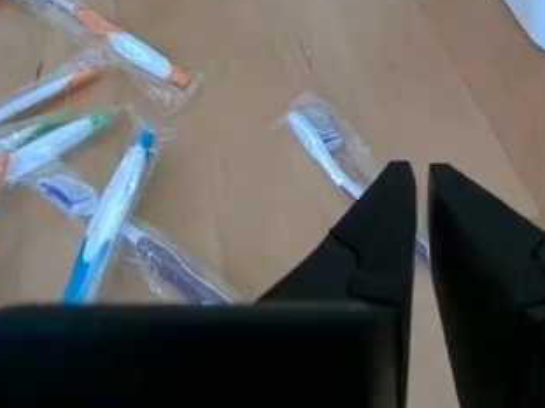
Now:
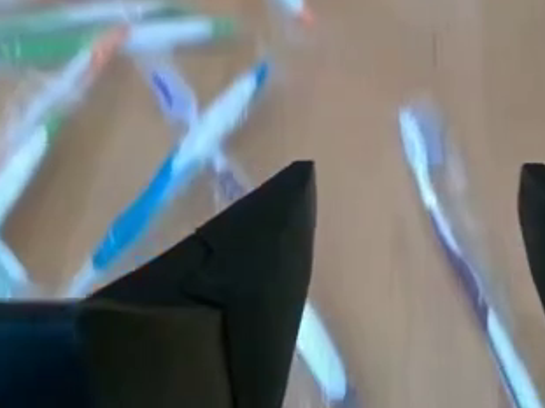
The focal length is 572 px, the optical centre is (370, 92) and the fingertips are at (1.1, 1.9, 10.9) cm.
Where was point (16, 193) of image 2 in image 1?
out of view
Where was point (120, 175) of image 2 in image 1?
[40, 290]
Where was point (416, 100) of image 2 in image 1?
[298, 100]
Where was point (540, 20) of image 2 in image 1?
out of view
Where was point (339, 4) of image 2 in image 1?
[205, 53]
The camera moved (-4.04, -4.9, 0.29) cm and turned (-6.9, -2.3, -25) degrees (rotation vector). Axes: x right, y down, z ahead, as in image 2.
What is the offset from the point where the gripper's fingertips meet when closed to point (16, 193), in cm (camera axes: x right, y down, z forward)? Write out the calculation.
Same point in image 1: out of view, so can't triangulate
Depth by eye ≈ 23.9 cm
Right of the camera = (x - centre x) × depth / focal length = (16 - 370) × 23.9 / 572 = -14.8 cm
Down from the camera = (y - centre y) × depth / focal length = (193 - 92) × 23.9 / 572 = 4.2 cm
From the fingertips = (right, down, depth) - fingertips = (-14.8, 4.2, 23.9) - (1.1, 1.9, 10.9) = (-15.9, 2.3, 13.0) cm
Between the fingers? no
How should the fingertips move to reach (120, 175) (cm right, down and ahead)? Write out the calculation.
Same point in image 1: (40, 290)
Lens distortion: small
With the camera's turn undone = (40, 290) rotated by (6.9, 2.3, 25) degrees = (39, 70)
Disparity in y = 70 - 175 = -105 px
Pixels from centre = 70 - 92 = -22 px
Depth = (focal length × move down - pixels from centre × move ahead) / disparity = (572 × (-4.9) - (-22) × 0.29) / (-105) = (-2802.8 - (-6.38)) / (-105) = -2796.42 / (-105) = 26.6 cm
Right of the camera = (x - centre x) × depth / focal length = (120 - 370) × 26.6 / 572 = -11.6 cm
Down from the camera = (y - centre y) × depth / focal length = (175 - 92) × 26.6 / 572 = 3.9 cm
From the fingertips = (right, down, depth) - fingertips = (-11.6, 3.9, 26.6) - (1.1, 1.9, 10.9) = (-12.7, 2.0, 15.7) cm
Between the fingers? no
